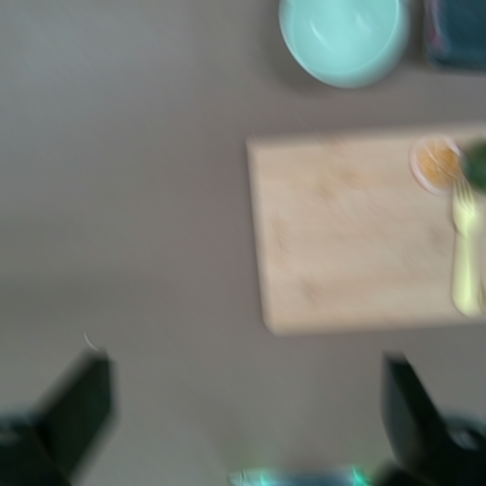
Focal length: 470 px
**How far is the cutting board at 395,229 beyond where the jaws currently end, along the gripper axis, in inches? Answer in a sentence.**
The cutting board at 395,229 is 15.4 in ahead.

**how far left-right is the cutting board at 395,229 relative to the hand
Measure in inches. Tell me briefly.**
5.8 in right.

